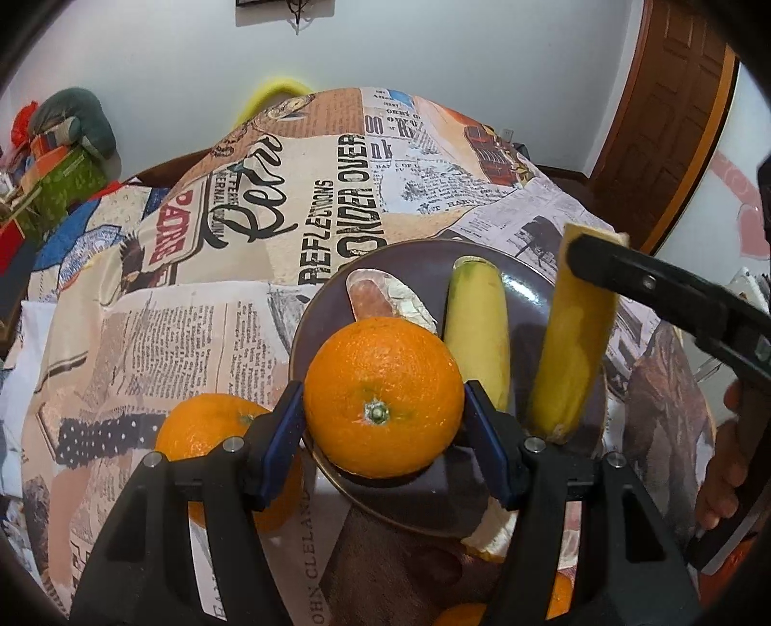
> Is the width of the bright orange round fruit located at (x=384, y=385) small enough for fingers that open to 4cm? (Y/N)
N.
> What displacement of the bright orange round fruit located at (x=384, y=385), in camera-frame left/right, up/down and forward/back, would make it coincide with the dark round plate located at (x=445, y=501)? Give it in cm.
2.9cm to the right, then 6.8cm down, then 2.8cm forward.
